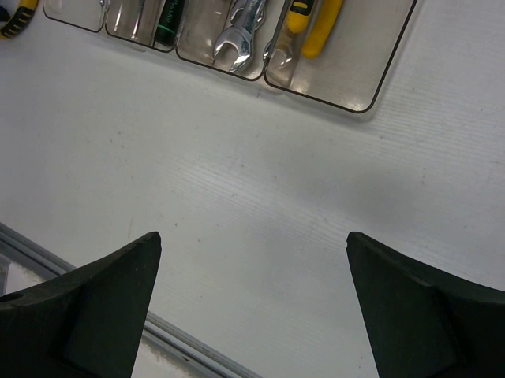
Suppose the wrench at (239, 35) leans over sideways onto the yellow-handled pliers at (16, 24). Which side of the wrench at (239, 35) should be propped, right or left, camera's view?

left

Consider two statements: the yellow-handled pliers at (16, 24) is to the right of the wrench at (239, 35), and the yellow-handled pliers at (16, 24) is to the left of the wrench at (239, 35). Which statement holds, the first claim or the second claim?

the second claim

